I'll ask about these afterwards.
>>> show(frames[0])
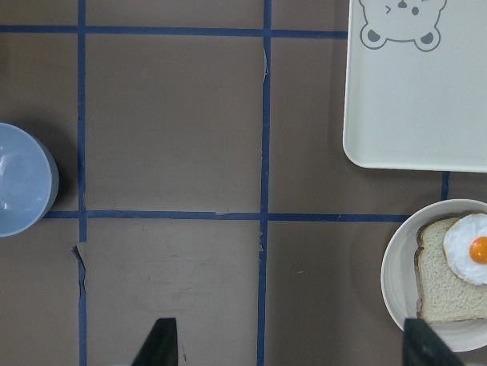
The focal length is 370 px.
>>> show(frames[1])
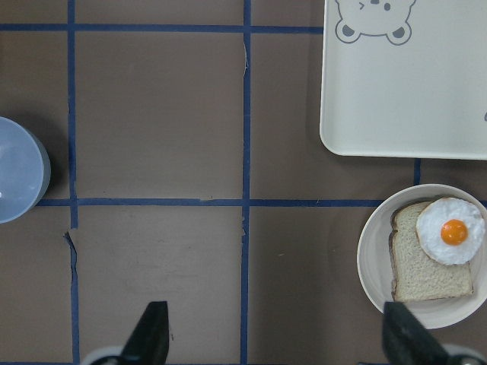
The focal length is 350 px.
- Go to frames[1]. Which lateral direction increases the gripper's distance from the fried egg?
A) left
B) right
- A
